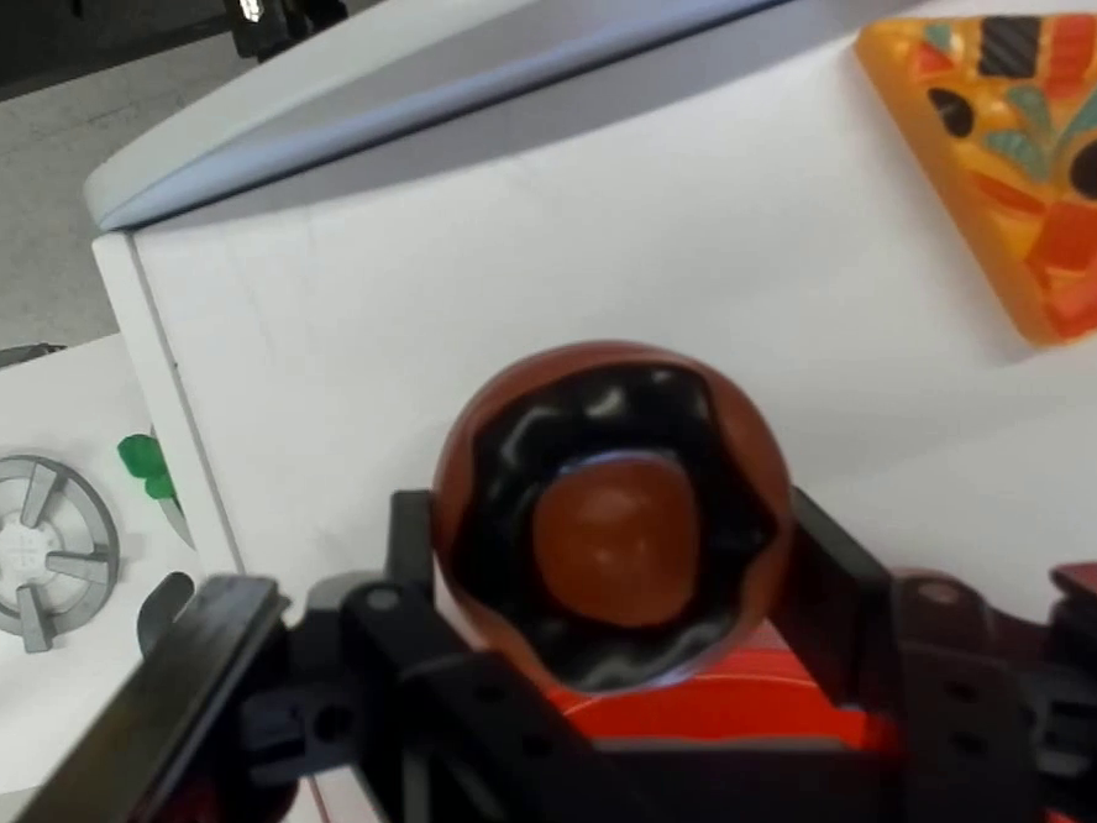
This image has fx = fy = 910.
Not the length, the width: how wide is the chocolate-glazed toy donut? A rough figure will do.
6 cm
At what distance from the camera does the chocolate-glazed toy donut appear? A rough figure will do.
14 cm
